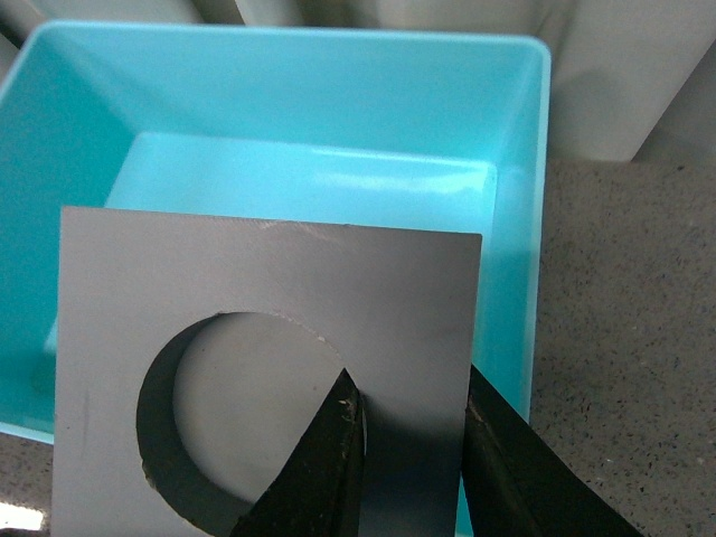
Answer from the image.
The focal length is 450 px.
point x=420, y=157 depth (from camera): 12.9 inches.
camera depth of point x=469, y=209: 12.1 inches.
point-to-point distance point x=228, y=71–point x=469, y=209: 7.3 inches.
